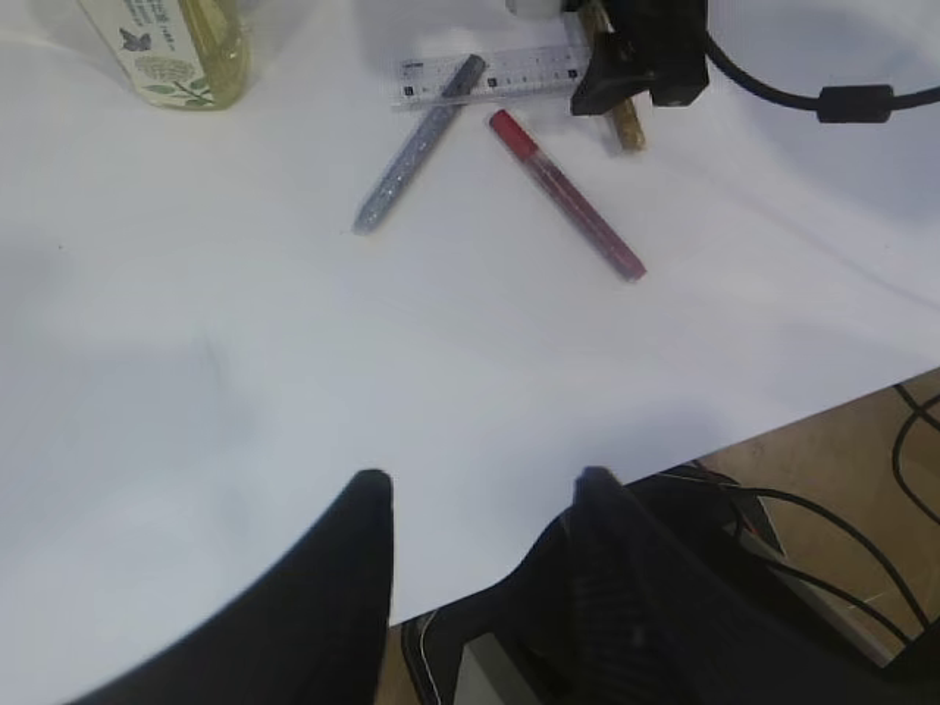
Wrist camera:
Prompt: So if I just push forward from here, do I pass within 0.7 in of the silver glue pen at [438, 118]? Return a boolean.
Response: false

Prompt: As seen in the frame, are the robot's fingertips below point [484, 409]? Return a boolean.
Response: true

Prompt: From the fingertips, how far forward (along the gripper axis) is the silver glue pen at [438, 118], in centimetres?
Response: 34.0 cm

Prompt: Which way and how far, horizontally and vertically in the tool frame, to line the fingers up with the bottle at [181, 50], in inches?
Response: 5.7 in to the left, 2.8 in up

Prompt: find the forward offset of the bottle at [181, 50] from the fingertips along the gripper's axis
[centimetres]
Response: 27.7 cm

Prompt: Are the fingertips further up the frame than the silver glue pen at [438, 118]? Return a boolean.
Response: false

